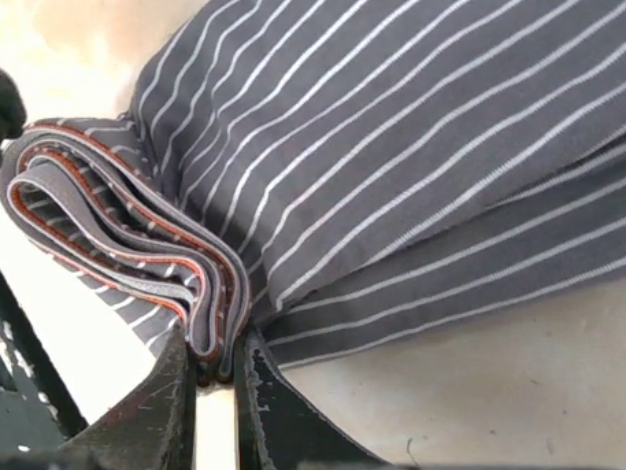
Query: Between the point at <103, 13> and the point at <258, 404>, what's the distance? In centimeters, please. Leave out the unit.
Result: 13.4
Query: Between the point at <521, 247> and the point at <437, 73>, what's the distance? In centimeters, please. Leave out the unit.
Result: 3.8
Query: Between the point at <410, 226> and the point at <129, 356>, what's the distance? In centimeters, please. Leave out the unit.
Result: 10.3
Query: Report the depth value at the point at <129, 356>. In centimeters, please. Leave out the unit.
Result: 17.9
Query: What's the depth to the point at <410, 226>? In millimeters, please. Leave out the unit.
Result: 122
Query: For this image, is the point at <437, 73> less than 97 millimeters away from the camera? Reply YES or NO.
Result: NO
